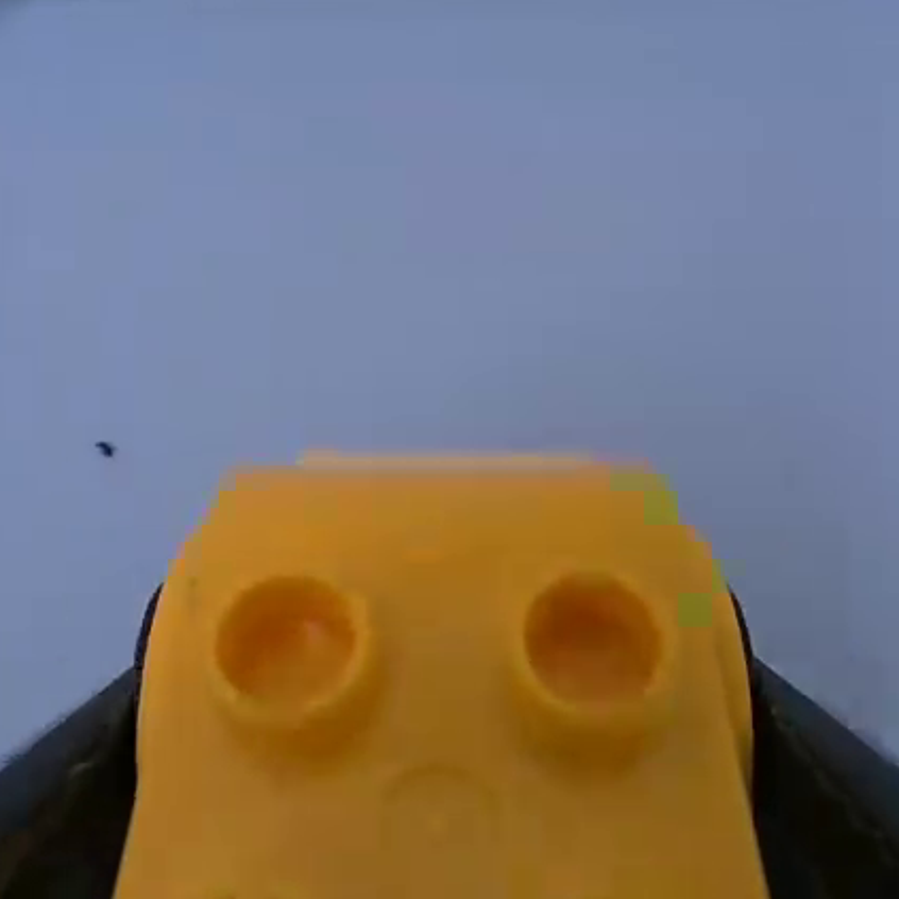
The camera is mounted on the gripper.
gap fingertips the yellow taxi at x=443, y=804:
2.8 cm.
